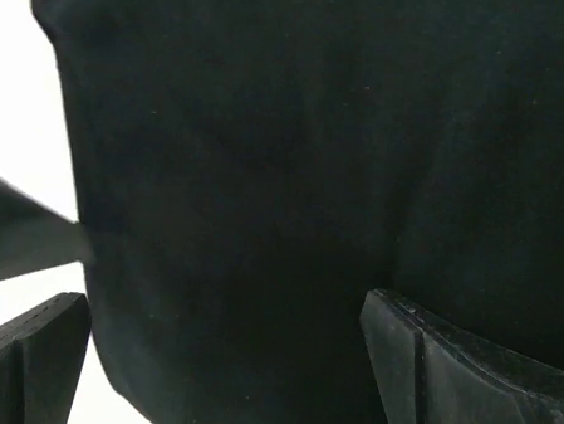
Query: I need the distance between the fingertips and the black cloth near (317,120). Report lengths in metres.
Result: Approx. 0.066 meters.
